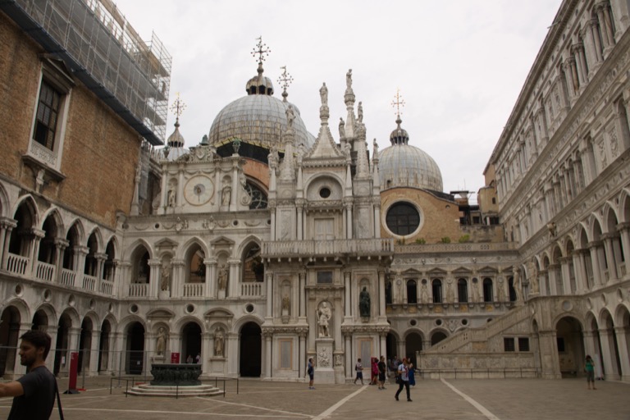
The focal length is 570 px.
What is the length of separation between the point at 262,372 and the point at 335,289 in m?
5.92

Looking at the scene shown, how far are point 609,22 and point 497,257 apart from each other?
20.0m

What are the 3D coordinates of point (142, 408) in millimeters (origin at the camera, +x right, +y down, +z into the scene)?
(-4592, 5290, 15172)

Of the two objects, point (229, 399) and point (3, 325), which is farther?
point (3, 325)

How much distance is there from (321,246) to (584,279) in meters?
13.5

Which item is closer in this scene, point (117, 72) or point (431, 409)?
point (431, 409)

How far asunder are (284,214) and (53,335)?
1336 centimetres

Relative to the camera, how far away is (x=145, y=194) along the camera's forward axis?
37375mm

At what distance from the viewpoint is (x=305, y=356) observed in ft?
99.3

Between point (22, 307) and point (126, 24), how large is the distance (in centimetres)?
1886

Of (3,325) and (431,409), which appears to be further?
(3,325)

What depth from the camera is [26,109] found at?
25781mm

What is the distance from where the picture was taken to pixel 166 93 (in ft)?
131

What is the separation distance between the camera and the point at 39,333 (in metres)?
5.11

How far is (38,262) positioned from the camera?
2681 cm

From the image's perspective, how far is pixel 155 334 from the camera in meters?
32.5

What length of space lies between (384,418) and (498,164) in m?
38.2

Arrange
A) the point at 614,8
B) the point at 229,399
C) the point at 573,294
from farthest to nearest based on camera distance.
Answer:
the point at 573,294 > the point at 614,8 > the point at 229,399

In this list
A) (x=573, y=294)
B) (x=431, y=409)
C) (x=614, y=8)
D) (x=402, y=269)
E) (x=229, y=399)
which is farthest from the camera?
(x=402, y=269)

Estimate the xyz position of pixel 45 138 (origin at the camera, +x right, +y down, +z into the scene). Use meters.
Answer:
(-13.04, -3.47, 27.61)

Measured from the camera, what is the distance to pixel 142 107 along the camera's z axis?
36406mm

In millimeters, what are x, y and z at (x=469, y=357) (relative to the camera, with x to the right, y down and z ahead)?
(8161, 7772, 30109)

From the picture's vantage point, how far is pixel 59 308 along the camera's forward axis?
2769 centimetres
